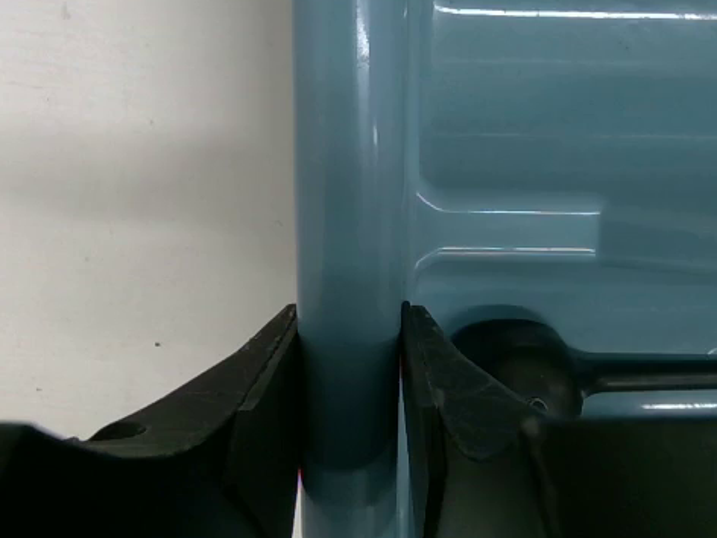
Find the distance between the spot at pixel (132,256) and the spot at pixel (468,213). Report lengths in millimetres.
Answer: Around 121 millimetres
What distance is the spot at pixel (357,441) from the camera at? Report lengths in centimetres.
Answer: Around 12.5 centimetres
